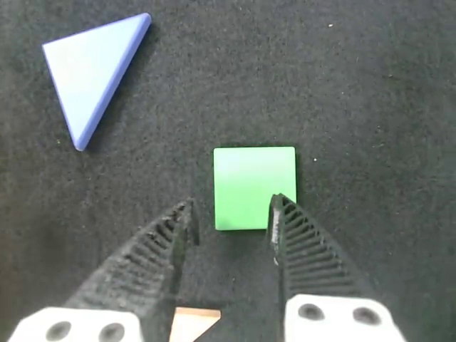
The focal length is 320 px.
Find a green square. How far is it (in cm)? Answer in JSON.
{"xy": [254, 187], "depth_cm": 14.0}
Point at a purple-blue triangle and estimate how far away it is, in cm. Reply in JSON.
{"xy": [96, 68], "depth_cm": 14.1}
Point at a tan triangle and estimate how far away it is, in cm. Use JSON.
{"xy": [193, 323], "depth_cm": 14.0}
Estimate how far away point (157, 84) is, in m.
0.149
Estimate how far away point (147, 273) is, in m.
0.092
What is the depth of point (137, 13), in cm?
15.0
